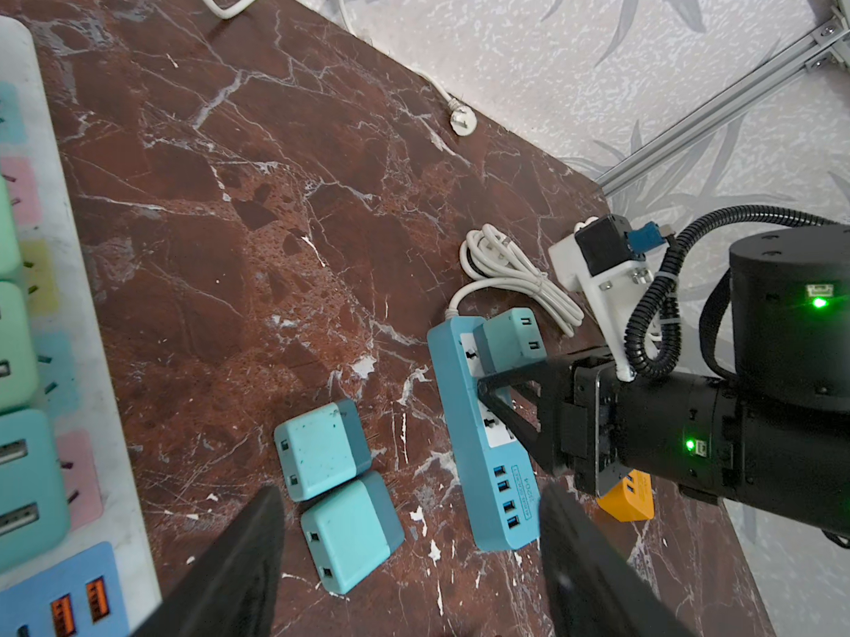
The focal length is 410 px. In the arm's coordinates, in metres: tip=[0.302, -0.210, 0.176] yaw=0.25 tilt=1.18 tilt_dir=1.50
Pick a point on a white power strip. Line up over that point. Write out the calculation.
White power strip: at (105, 406)
Spot straight below the gripper: (204, 544)
Gap right in the image ≈ -0.062 m
Gap up in the image ≈ 0.045 m
Image right, in the arm's axes = (cos(yaw), sin(yaw)) = (cos(0.25), sin(0.25)) = (0.969, 0.247)
Image up, in the arm's axes = (-sin(yaw), cos(yaw)) = (-0.247, 0.969)
Move = gap right · image right + gap up · image up = -0.062 · (0.969, 0.247) + 0.045 · (-0.247, 0.969) = (-0.071, 0.028) m
Goal = tip + move = (0.302, -0.210) + (-0.071, 0.028) = (0.231, -0.182) m
Distance to move = √((-0.071)² + 0.028²) = 0.076 m
Already lined up (within 0.02 m)? 0.076 ≥ 0.02, so no
